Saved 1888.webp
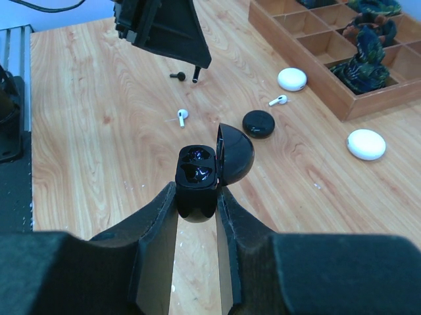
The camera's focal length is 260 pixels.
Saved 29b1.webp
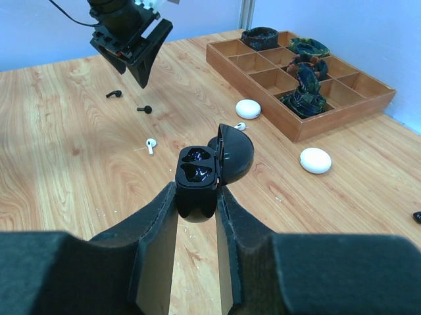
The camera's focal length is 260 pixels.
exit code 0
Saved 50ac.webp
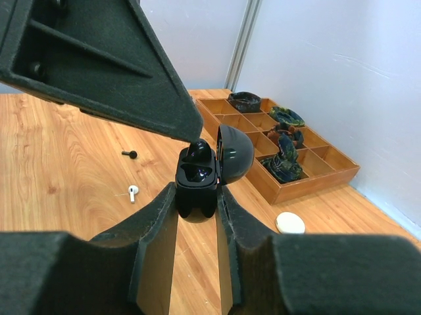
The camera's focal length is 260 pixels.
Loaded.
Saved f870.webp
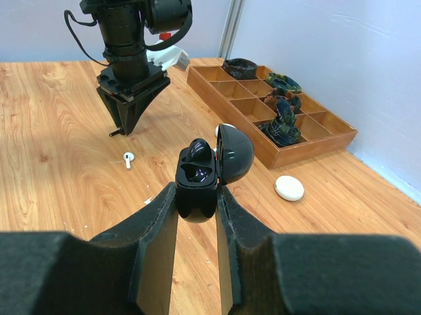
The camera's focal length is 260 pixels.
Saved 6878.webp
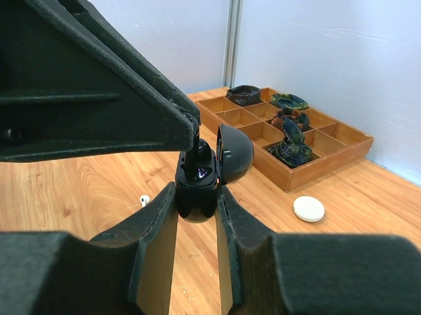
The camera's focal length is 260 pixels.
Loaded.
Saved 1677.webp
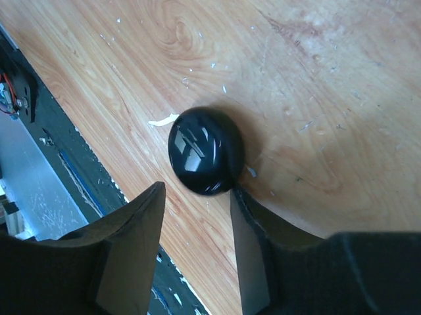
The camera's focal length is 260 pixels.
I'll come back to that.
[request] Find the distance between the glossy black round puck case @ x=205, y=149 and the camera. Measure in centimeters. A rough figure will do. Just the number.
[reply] 13
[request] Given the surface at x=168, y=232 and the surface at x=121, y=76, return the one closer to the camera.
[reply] surface at x=121, y=76
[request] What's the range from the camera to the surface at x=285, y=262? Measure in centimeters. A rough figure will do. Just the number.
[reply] 5
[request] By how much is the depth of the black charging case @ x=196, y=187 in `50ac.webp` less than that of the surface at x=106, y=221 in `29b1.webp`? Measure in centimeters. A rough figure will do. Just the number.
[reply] 22
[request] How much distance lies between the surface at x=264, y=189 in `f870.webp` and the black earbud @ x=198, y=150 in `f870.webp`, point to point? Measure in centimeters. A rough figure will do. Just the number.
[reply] 33
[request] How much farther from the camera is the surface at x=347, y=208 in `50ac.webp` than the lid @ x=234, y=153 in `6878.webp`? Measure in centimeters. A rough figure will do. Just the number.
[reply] 41
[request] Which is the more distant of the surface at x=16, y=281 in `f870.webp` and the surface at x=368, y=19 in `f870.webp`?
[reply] surface at x=368, y=19 in `f870.webp`
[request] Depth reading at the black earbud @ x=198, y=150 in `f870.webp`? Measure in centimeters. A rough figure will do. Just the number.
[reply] 14
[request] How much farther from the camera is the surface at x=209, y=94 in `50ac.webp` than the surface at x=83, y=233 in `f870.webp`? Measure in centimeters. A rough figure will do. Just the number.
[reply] 54
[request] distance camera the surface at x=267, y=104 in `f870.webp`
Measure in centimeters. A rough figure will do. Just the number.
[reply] 58
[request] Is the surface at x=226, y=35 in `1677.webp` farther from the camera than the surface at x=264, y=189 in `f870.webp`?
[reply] No.
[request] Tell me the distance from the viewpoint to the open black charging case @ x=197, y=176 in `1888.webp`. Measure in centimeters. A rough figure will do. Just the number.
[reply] 13
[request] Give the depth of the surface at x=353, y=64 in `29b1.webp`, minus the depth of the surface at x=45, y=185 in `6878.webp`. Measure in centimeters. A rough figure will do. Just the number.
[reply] 15
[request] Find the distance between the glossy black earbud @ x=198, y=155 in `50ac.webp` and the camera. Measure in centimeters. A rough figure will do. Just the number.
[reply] 14
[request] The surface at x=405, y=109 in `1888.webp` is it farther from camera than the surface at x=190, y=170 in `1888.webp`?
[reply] Yes.
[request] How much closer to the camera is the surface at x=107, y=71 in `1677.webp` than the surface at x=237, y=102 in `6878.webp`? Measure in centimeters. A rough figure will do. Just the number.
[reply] 48
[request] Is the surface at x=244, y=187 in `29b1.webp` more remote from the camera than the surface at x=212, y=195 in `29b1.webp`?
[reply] Yes.
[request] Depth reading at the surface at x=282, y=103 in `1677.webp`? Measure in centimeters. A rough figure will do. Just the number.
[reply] 12
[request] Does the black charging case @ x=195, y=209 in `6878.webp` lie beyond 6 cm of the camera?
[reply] Yes.
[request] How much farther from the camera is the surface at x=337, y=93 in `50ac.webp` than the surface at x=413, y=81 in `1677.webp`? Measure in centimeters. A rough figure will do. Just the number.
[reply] 54
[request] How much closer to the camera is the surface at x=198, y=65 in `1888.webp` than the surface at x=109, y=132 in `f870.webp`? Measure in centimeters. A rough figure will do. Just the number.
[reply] 19
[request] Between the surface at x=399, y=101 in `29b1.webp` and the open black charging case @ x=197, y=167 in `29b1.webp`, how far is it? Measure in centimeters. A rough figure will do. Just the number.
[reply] 60
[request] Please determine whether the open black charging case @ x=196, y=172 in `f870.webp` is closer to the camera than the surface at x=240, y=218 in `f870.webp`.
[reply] No.
